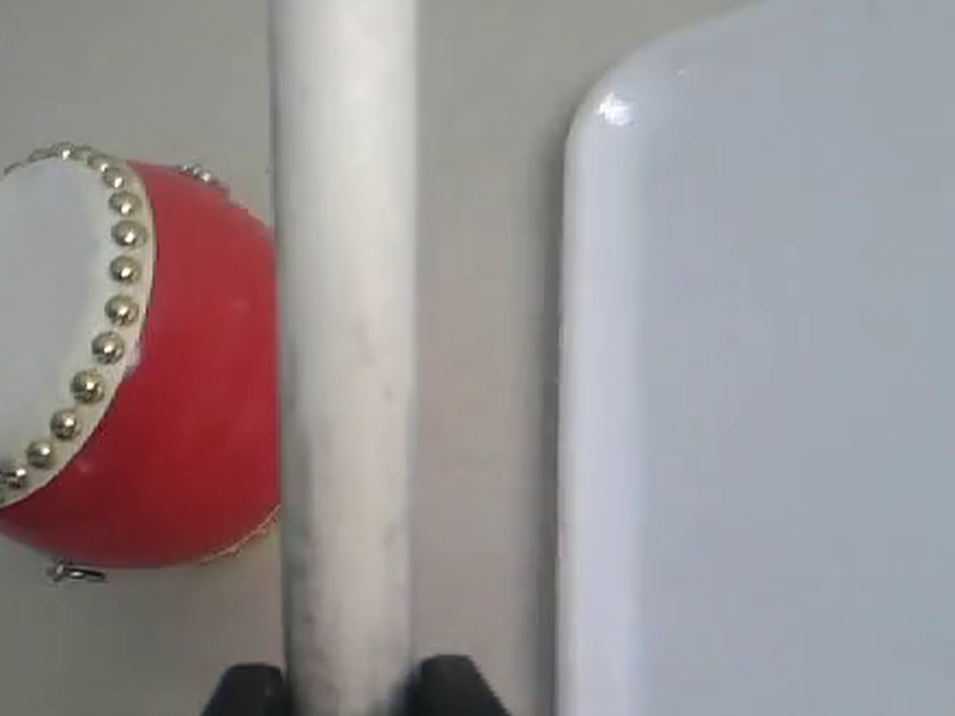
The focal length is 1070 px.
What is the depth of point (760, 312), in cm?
28.8
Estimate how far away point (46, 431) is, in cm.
29.0
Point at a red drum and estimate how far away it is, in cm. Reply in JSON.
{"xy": [183, 401], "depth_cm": 30.0}
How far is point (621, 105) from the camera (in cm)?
34.0
